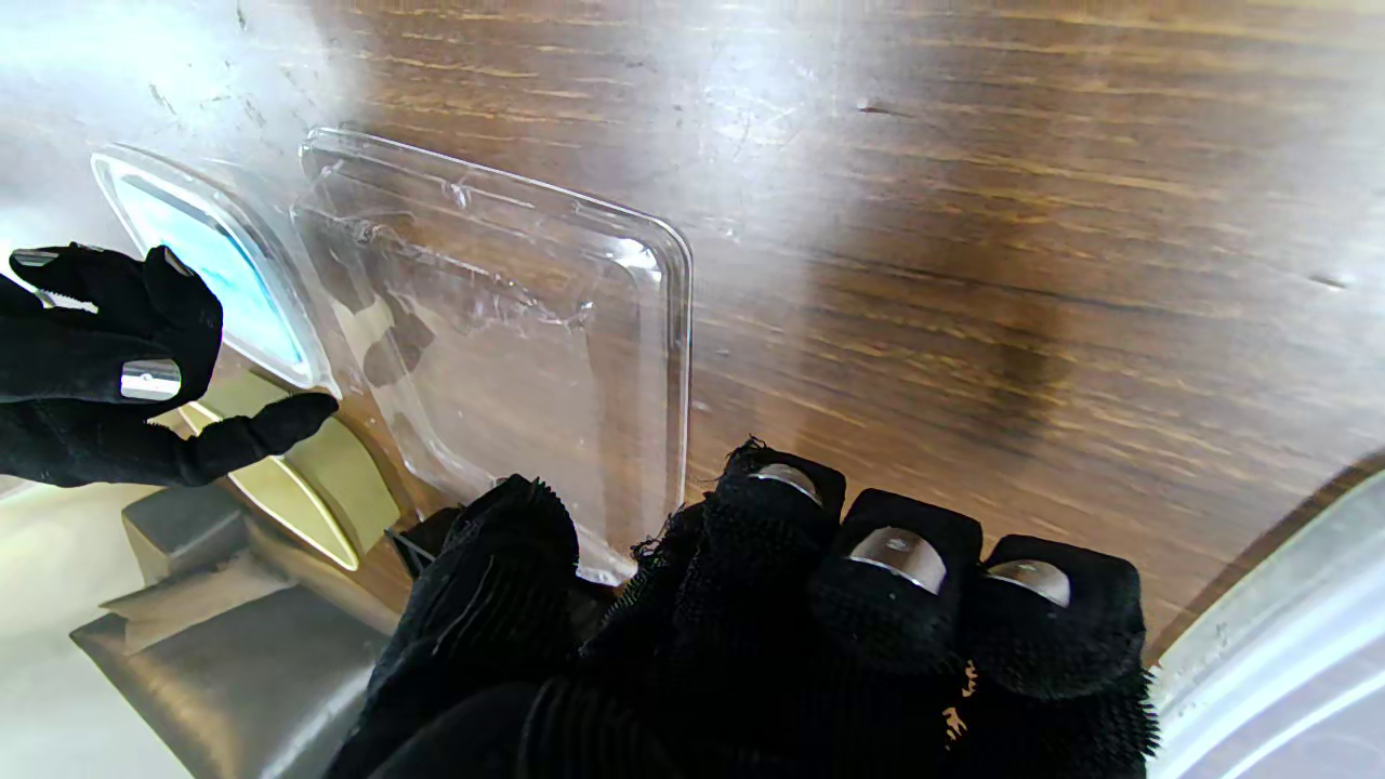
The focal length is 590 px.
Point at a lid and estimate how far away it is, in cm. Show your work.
Pixel: (175, 209)
Endpoints: (112, 146), (329, 371)
Apparent size = sqrt((329 - 112)^2 + (371 - 146)^2) = 313 px
True size ≈ 16.6 cm
Depth = focal length * true size / apparent size = 590 * 16.6 / 313 = 31.3 cm
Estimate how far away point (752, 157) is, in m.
0.13
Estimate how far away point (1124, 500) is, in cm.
12.7
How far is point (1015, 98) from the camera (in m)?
0.10
